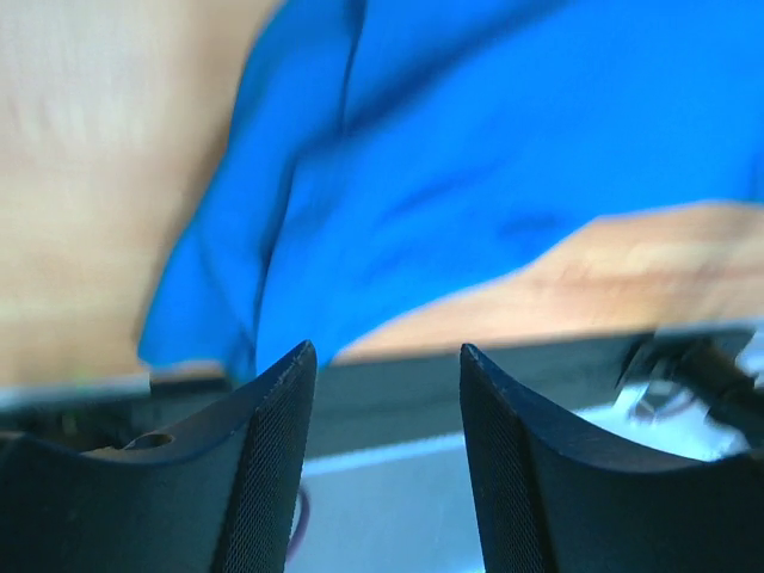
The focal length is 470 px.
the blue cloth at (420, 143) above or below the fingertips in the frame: Above.
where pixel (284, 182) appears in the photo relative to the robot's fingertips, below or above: Above.
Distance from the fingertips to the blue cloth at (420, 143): 16 centimeters.
